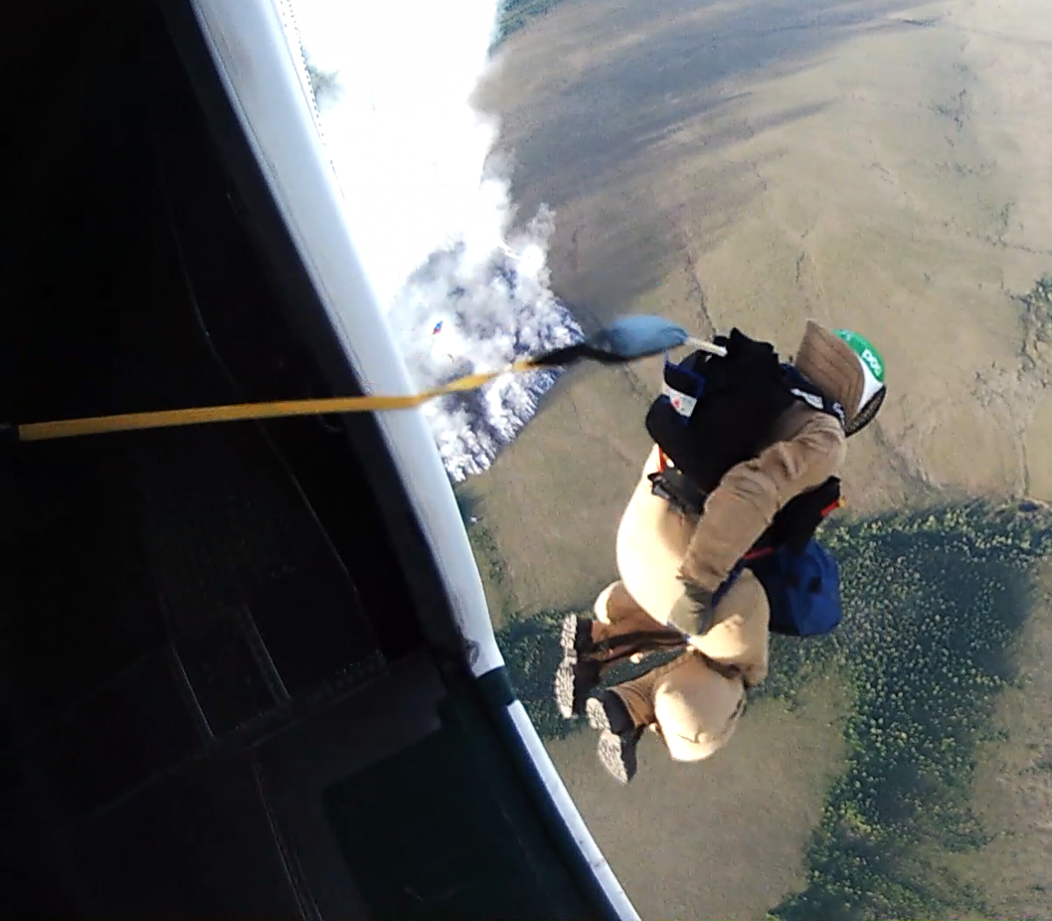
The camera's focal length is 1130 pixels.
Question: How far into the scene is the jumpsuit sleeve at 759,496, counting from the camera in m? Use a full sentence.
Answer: The jumpsuit sleeve at 759,496 is at a depth of 2.59 m.

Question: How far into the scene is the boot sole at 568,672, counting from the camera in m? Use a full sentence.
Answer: The boot sole at 568,672 is at a depth of 3.18 m.

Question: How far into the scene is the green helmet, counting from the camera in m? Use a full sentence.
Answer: The green helmet is at a depth of 2.89 m.

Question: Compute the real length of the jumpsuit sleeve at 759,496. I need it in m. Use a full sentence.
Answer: Lengthwise, the jumpsuit sleeve at 759,496 comes in at around 0.51 m.

